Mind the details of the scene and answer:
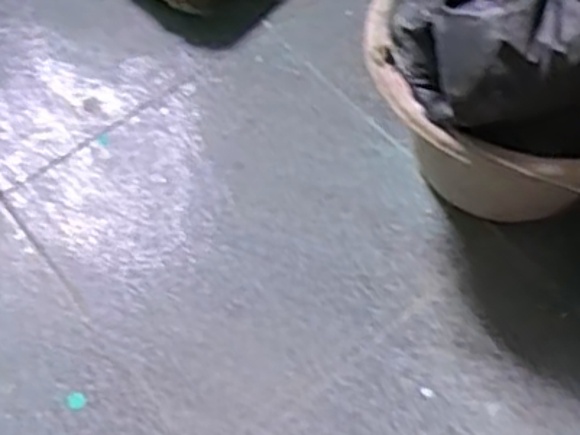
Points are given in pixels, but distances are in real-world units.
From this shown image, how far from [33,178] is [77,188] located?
42 mm

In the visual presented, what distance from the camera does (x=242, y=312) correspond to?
0.701 meters

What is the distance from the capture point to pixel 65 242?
2.424 feet

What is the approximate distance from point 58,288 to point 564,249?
41.0cm

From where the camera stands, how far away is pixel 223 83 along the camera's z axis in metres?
0.825

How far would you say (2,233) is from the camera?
2.418ft

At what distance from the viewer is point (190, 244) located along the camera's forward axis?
2.401ft

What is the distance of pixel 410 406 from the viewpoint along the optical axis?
664 mm

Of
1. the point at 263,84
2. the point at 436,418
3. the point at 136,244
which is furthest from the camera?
the point at 263,84

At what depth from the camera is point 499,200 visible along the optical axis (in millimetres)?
727

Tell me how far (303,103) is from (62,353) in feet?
1.003

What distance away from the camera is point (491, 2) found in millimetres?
575

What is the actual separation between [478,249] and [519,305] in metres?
0.057

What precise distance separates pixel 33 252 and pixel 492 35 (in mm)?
414

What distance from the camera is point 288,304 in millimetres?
704

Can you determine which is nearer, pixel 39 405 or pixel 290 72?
pixel 39 405

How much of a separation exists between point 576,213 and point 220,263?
0.957ft

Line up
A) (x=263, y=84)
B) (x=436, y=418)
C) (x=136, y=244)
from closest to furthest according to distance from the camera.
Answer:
(x=436, y=418), (x=136, y=244), (x=263, y=84)

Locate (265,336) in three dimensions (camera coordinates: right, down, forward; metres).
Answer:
(-0.019, 0.092, 0.690)

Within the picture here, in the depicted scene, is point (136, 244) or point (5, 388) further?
point (136, 244)

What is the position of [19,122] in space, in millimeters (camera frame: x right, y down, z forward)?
(-249, -88, 794)

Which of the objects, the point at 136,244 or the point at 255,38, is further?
the point at 255,38

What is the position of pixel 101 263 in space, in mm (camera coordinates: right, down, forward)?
(-156, 38, 726)
